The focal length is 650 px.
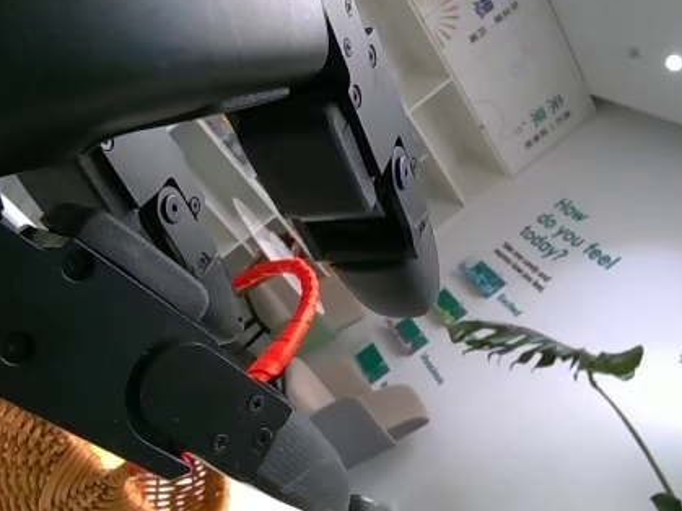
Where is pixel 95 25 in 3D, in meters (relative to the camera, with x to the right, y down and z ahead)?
(-0.024, -0.023, 0.063)

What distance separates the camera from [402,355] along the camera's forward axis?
11.157 ft

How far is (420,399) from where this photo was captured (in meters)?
2.951

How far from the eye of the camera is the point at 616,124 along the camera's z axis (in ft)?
12.190

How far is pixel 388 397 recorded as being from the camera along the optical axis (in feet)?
9.690

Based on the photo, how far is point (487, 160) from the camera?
13.151 ft

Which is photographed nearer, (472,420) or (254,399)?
(254,399)

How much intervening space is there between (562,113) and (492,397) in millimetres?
1883

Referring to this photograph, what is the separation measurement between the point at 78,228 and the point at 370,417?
9.154ft

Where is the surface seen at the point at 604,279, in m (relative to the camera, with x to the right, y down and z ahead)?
(1.233, 0.111, 3.059)

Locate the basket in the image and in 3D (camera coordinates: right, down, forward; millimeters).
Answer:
[64,487], at (-131, 110, 301)

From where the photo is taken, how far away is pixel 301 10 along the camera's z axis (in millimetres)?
87

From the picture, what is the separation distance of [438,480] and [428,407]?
38.2 cm

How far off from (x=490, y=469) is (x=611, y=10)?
2.270m

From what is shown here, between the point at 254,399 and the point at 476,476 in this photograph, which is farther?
the point at 476,476

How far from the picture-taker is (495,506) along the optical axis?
8.502ft

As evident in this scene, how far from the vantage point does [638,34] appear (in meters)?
3.140

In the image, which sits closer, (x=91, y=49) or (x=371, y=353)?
(x=91, y=49)
